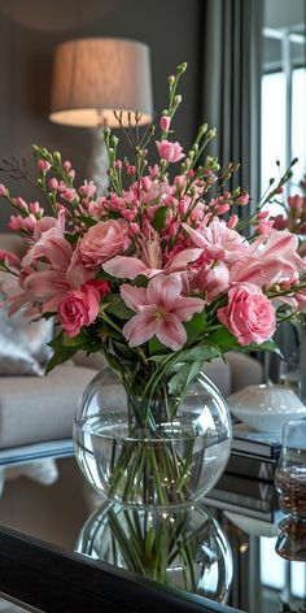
Q1. Which of the two, the pink lily at 141,268 or the table lamp, is further from the camera?
A1. the table lamp

Q2. Taking the round glass vase at 152,438 as the closer one, how much farther is the surface at 223,42?
A2. about 3.79 m

Q3. I want to know how far the surface at 171,257 is from the camera.
A3. about 1.91 m

